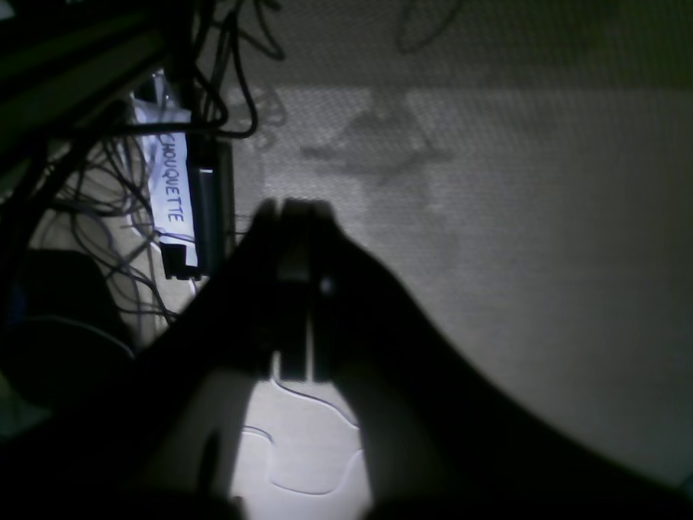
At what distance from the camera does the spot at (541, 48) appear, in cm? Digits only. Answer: 65.9
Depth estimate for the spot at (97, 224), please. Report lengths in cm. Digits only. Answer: 76.9
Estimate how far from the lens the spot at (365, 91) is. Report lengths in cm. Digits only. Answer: 67.5
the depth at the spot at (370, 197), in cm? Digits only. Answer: 77.1
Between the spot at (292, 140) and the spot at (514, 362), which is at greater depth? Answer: spot at (514, 362)
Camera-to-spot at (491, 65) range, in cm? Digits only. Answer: 66.8
